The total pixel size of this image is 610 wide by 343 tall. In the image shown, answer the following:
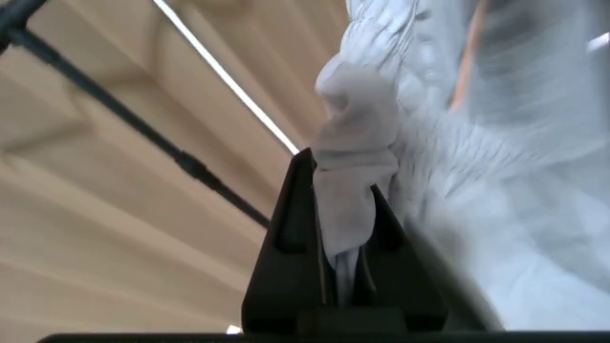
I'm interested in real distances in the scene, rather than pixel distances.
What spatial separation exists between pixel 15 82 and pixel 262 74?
441 millimetres

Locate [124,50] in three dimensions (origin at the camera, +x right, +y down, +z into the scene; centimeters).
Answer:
(-35.0, -23.6, 60.1)

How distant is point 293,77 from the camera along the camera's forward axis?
726 millimetres

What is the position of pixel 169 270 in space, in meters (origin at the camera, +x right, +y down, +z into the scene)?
(-0.422, 0.309, 0.966)

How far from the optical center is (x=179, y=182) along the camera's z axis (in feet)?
2.65

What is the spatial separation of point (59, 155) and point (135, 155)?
0.14m

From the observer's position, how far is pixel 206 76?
2.146ft

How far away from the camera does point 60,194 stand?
0.66m

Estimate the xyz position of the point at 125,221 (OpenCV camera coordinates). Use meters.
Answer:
(-0.435, 0.120, 0.751)

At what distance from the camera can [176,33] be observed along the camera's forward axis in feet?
1.89

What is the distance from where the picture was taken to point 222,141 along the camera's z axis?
813mm

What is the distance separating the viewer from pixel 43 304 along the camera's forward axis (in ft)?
2.72

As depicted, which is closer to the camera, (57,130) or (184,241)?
(57,130)

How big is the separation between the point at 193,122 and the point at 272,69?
22.7 centimetres

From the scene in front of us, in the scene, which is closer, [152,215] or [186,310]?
[152,215]

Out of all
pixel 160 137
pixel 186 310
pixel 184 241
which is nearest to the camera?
pixel 160 137

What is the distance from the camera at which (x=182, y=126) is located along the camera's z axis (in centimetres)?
72.3

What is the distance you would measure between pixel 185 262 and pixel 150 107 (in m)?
0.52

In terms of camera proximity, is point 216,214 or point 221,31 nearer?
point 221,31

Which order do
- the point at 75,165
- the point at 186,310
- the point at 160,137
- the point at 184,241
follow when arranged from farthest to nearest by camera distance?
the point at 186,310
the point at 184,241
the point at 75,165
the point at 160,137

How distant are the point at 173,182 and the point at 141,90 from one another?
249 millimetres

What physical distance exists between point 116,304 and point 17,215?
16.15 inches

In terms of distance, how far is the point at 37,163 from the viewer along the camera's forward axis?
1.948 feet
